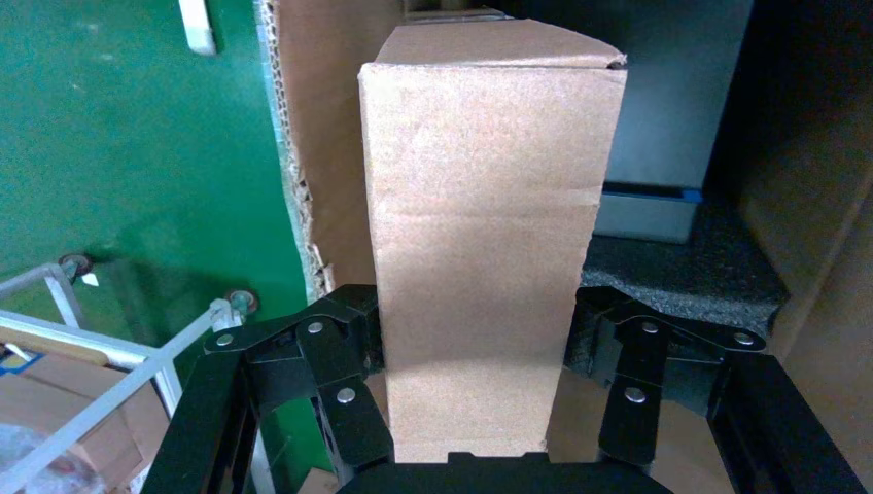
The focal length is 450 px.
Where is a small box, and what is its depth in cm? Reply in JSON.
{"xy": [484, 237], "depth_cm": 11.7}
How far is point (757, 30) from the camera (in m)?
0.34
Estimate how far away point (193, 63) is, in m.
0.82
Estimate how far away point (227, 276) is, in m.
1.16
